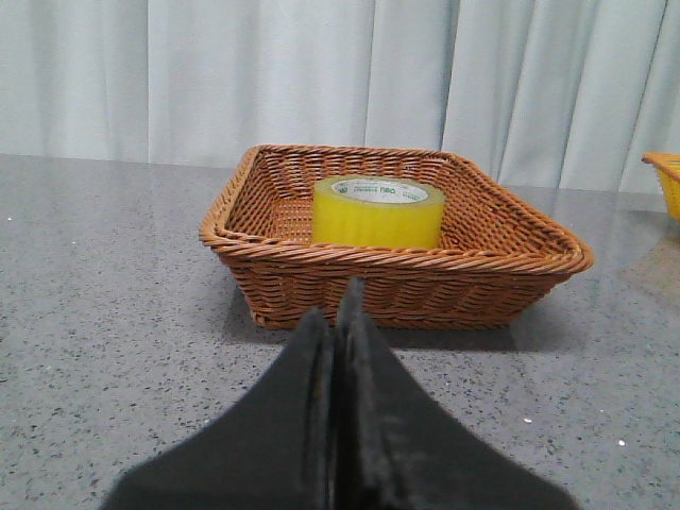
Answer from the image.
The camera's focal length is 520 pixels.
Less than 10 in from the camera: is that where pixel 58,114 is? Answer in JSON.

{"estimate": false}

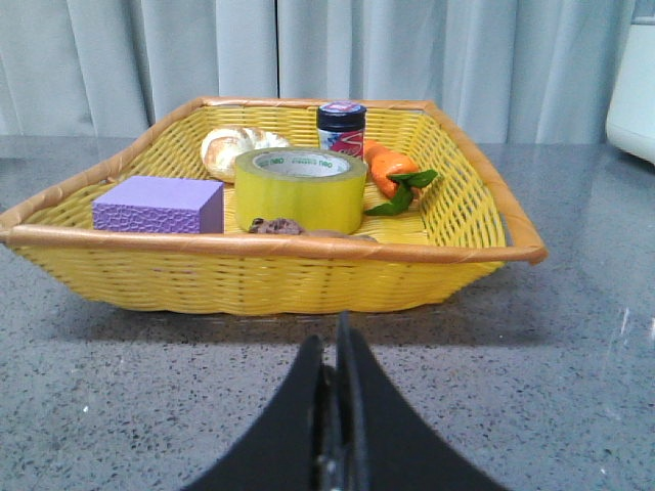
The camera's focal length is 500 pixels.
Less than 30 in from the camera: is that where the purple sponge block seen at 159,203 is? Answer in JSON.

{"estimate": true}

